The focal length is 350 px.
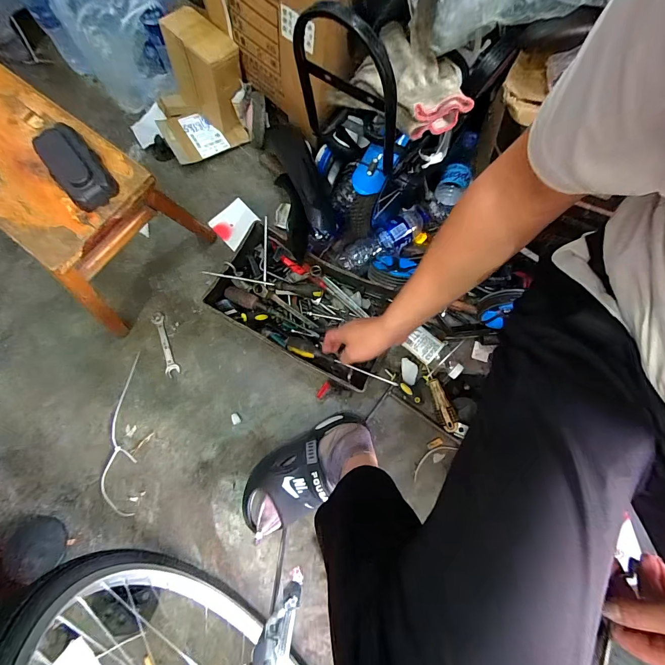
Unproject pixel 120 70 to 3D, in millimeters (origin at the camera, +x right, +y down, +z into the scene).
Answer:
(-468, -578, 769)

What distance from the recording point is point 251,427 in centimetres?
72.3

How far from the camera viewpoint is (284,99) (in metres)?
0.765

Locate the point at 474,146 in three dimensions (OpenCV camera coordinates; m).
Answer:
(0.313, -0.409, 0.768)

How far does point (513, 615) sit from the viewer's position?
24.2 cm

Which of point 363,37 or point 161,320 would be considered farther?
point 161,320

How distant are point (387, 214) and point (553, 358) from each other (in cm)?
52.7

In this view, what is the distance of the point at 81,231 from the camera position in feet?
1.287

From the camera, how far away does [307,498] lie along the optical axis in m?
0.603

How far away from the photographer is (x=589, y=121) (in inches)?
8.52

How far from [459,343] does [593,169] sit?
552 millimetres

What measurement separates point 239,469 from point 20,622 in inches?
15.97

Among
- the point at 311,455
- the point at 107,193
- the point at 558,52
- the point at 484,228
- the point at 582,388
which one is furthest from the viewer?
the point at 311,455

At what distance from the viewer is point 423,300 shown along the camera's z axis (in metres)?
0.449

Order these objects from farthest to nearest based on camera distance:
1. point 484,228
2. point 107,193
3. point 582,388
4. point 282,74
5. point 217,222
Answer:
1. point 217,222
2. point 282,74
3. point 107,193
4. point 484,228
5. point 582,388

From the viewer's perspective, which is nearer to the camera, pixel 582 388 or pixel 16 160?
pixel 582 388

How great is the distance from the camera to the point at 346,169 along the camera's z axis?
2.535 feet

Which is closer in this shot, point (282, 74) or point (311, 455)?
point (311, 455)

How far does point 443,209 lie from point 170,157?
0.657m

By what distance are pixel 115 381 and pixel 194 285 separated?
0.851ft

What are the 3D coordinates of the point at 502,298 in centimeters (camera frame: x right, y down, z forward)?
(32.5, -6.4, 66.8)

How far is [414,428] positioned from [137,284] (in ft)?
2.288

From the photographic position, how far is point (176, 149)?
2.765 ft
